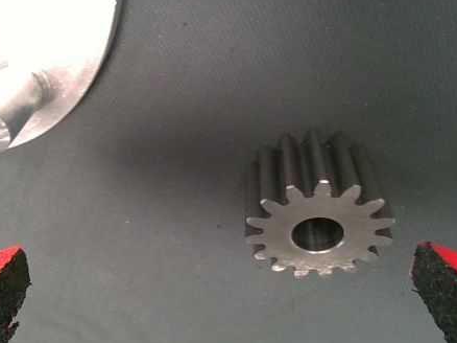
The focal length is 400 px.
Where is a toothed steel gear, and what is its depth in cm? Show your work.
Position in the image: (319, 215)
Opposite edges: (247, 203), (385, 203)
Size in the image = 385 - 247 = 138 px
Actual size ≈ 3.8 cm
Distance from the camera = focal length × actual size / size in the image = 400 × 3.8 / 138 = 11.0 cm
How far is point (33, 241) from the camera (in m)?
0.175
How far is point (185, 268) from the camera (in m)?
0.174
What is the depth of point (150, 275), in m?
0.180
